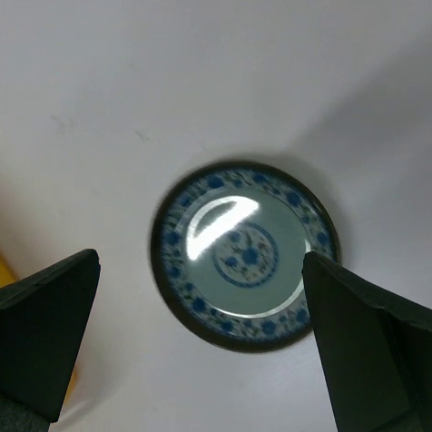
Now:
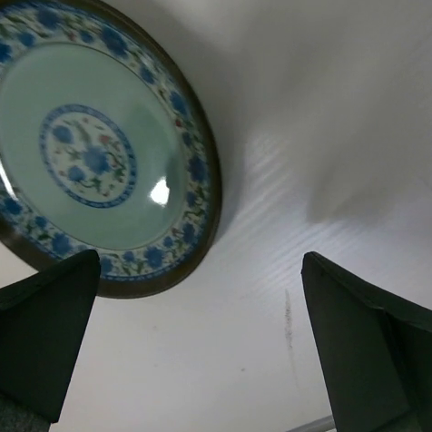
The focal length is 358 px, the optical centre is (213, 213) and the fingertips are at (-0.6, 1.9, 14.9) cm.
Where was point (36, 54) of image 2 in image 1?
[239, 192]
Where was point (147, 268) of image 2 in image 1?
[261, 334]
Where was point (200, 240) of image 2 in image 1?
[310, 321]
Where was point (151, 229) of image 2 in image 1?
[271, 307]
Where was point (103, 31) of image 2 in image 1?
[290, 193]
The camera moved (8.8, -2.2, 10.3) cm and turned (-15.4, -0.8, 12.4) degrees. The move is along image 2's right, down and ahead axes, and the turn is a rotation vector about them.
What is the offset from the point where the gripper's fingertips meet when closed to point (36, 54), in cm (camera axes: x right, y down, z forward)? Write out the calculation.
Same point in image 1: (239, 192)
Lens distortion: small
Without the rotation = (239, 192) rotated by (15.4, 0.8, -12.4) degrees = (229, 86)
Shift in x = 229 - 36 = 193 px
Pixels from centre = 229 - 213 = 16 px
Depth = (focal length · move right - pixels from centre · move ahead) / shift = (358 · 8.8 - 16 · 10.3) / 193 = (3150.4 - 164.8) / 193 = 2985.6 / 193 = 15.5 cm
Right of the camera = (x - centre x) · depth / focal length = (36 - 213) · 15.5 / 358 = -7.7 cm
Down from the camera = (y - centre y) · depth / focal length = (54 - 213) · 15.5 / 358 = -6.9 cm
Offset = (right, down, depth) - fingertips = (-7.7, -6.9, 15.5) - (-0.6, 1.9, 14.9) = (-7.1, -8.8, 0.6) cm
Would closing now pinch that exact spot? no
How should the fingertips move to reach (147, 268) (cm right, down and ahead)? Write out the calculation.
Same point in image 1: (261, 334)
Lens distortion: small
Without the rotation = (261, 334) rotated by (15.4, 0.8, -12.4) degrees = (277, 222)
Shift in x = 277 - 147 = 130 px
Pixels from centre = 277 - 213 = 64 px
Depth = (focal length · move right - pixels from centre · move ahead) / shift = (358 · 8.8 - 64 · 10.3) / 130 = (3150.4 - 659.2) / 130 = 2491.2 / 130 = 19.2 cm
Right of the camera = (x - centre x) · depth / focal length = (147 - 213) · 19.2 / 358 = -3.5 cm
Down from the camera = (y - centre y) · depth / focal length = (268 - 213) · 19.2 / 358 = 2.9 cm
Offset = (right, down, depth) - fingertips = (-3.5, 2.9, 19.2) - (-0.6, 1.9, 14.9) = (-2.9, 1.0, 4.3) cm
Would closing now pinch that exact spot? no
